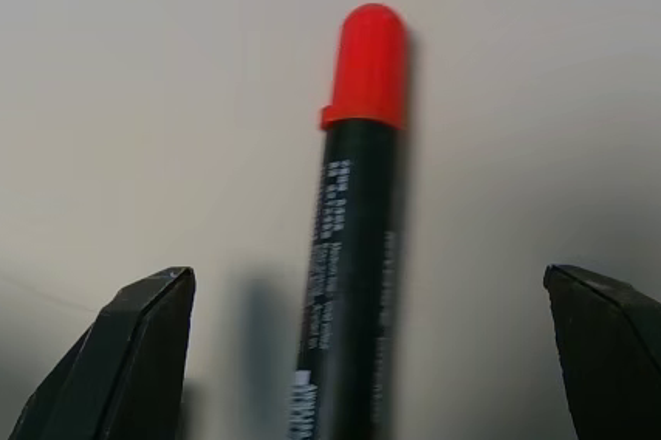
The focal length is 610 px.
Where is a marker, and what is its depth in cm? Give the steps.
Pixel: (338, 381)
Endpoints: (309, 265), (393, 273)
Apparent size = √((393 − 309)² + (273 − 265)²) = 84 px
Real size ≈ 1.7 cm
Distance from the camera = focal length × real size ÷ apparent size = 610 × 1.7 ÷ 84 = 12.3 cm
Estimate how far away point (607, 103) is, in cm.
13.9
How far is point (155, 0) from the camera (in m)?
0.158
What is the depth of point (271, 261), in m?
0.137
